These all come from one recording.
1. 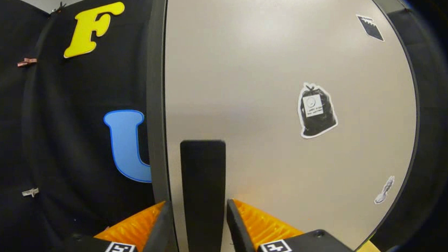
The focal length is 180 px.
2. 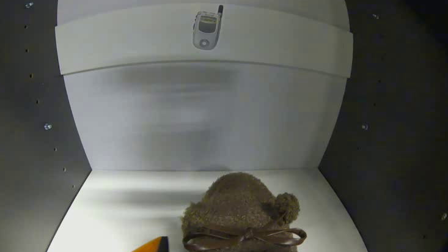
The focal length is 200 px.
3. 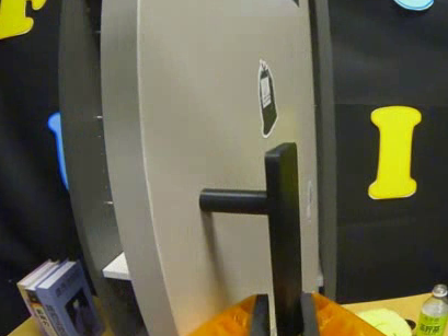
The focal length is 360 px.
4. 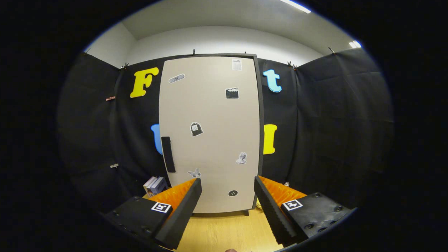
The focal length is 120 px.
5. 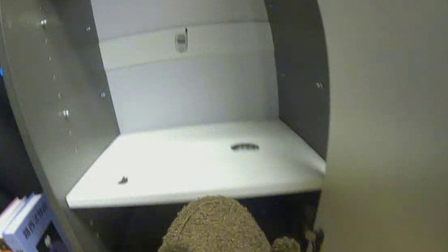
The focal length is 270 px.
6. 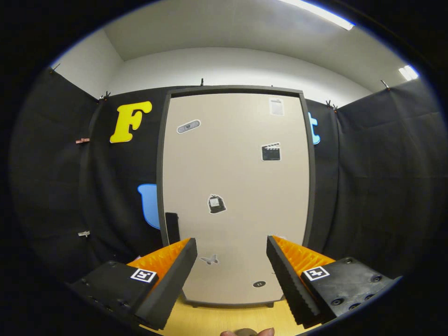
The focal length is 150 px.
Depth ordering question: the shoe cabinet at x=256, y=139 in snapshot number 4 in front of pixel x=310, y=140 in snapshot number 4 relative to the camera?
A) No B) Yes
B)
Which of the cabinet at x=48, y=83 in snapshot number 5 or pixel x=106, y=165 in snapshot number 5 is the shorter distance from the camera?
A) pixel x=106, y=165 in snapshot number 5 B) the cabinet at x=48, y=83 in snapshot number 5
B)
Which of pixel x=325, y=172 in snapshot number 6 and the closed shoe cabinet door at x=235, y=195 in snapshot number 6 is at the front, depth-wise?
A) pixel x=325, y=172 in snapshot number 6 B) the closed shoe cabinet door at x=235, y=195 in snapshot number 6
B)
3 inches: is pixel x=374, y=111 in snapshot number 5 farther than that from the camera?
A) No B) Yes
B)
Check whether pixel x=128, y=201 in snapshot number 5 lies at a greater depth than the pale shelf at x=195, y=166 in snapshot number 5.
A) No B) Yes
A)
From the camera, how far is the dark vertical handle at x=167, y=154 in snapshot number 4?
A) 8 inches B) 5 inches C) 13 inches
C)
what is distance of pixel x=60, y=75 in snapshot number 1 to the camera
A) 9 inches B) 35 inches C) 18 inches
C)
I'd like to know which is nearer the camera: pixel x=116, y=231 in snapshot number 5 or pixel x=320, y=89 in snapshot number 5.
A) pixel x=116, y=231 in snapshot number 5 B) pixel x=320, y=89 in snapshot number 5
B)
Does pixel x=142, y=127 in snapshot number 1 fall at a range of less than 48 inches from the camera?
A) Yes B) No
A)
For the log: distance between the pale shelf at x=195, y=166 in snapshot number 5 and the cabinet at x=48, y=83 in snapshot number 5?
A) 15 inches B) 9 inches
B)
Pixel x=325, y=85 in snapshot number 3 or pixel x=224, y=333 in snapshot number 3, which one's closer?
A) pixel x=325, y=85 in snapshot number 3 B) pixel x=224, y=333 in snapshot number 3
B)
